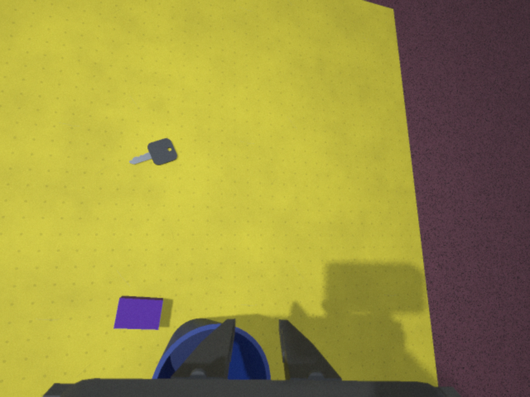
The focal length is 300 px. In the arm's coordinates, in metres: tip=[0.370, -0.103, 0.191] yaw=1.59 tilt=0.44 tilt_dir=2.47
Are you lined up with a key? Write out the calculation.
Key: at (157, 153)
Where the gripper would land: (206, 289)
Error right in the image ≈ -0.057 m
Error up in the image ≈ 0.130 m
Image right, in the arm's axes = (cos(yaw), sin(yaw)) = (cos(1.59), sin(1.59)) = (-0.019, 1.000)
Image up, in the arm's axes = (-sin(yaw), cos(yaw)) = (-1.000, -0.019)
Move = error right × image right + error up × image up = -0.057 × (-0.019, 1.000) + 0.130 × (-1.000, -0.019) = (-0.129, -0.059) m
Goal = tip + move = (0.370, -0.103) + (-0.129, -0.059) = (0.241, -0.162) m
Length of the move = √((-0.129)² + (-0.059)²) = 0.142 m
Lined up (within 0.02 m)? 0.142 ≥ 0.02, so no
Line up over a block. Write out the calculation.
Block: at (138, 313)
Where the gripper would land: (206, 289)
Error right in the image ≈ -0.058 m
Error up in the image ≈ -0.017 m
Image right, in the arm's axes = (cos(yaw), sin(yaw)) = (cos(1.59), sin(1.59)) = (-0.019, 1.000)
Image up, in the arm's axes = (-sin(yaw), cos(yaw)) = (-1.000, -0.019)
Move = error right × image right + error up × image up = -0.058 × (-0.019, 1.000) + (-0.017) × (-1.000, -0.019) = (0.018, -0.058) m
Goal = tip + move = (0.370, -0.103) + (0.018, -0.058) = (0.388, -0.161) m
Length of the move = √(0.018² + (-0.058)²) = 0.061 m
Lined up to begin with (within 0.02 m)? 0.061 ≥ 0.02, so no
